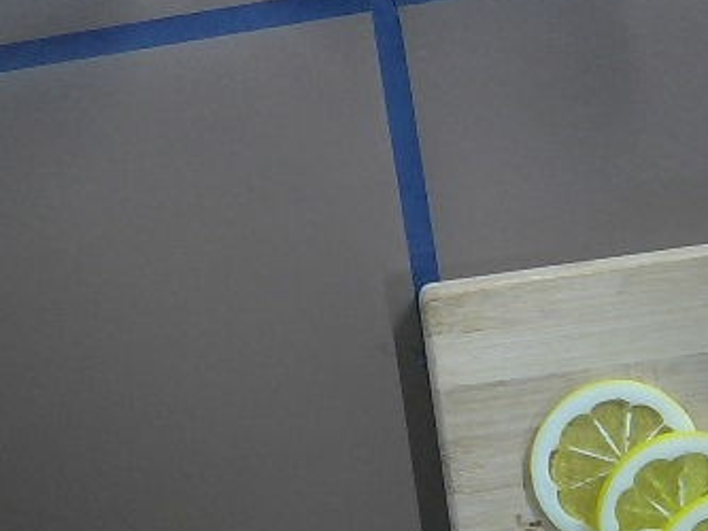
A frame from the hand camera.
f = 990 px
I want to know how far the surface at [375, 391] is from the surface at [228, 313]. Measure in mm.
63
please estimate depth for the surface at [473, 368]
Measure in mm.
355
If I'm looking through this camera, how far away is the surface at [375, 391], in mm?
372
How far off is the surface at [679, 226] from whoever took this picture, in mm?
362
